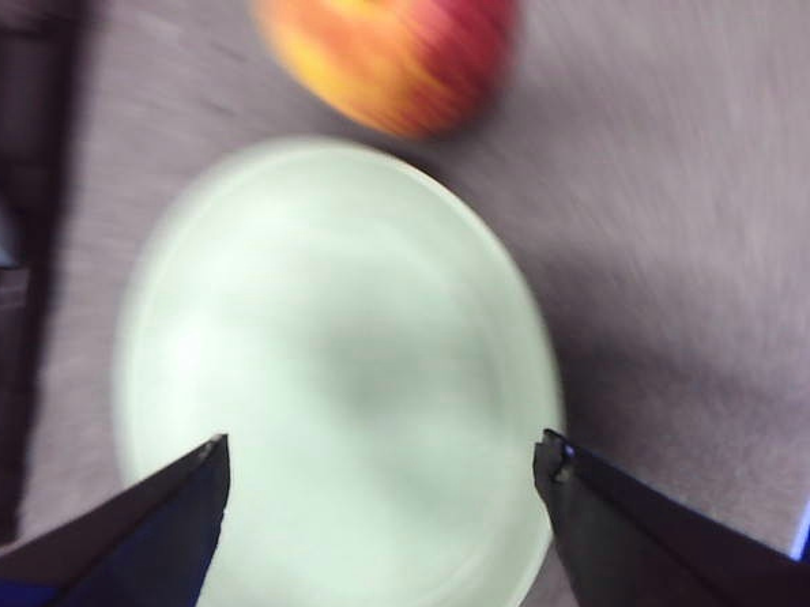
<question>how much sideways and how much vertical for the gripper to target the rack at pixel (7, 94)
Round it.</question>
<answer>Left 0.21 metres, up 0.07 metres.</answer>
<question>how much sideways and how much vertical for the gripper to target the apple at pixel (390, 53)
Round it.</question>
<answer>Right 0.00 metres, up 0.08 metres.</answer>
<question>Compute the lateral displacement of the plate at pixel (334, 395) from the center of the fingertips. Round it.</question>
<answer>Left 0.02 metres.</answer>
